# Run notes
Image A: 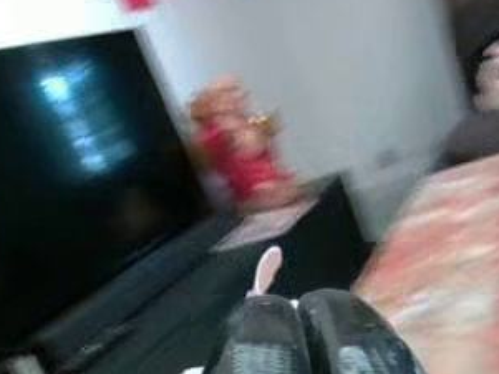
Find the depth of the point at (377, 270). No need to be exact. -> approx. 659 millimeters
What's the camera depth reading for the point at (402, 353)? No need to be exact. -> approx. 71 millimeters
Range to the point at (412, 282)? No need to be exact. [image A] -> approx. 592 millimeters
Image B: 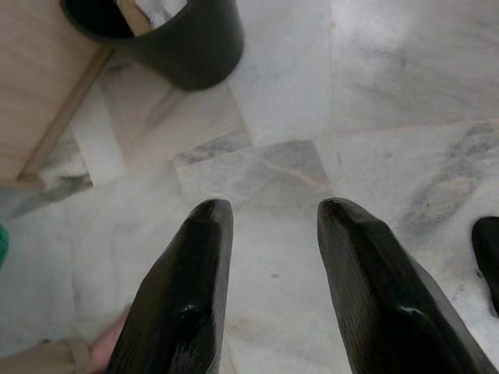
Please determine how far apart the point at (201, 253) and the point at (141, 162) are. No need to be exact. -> approx. 767 millimeters
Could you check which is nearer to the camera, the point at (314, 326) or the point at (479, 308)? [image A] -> the point at (314, 326)
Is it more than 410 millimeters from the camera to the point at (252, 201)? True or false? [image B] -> true
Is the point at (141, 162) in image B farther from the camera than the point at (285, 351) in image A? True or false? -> true
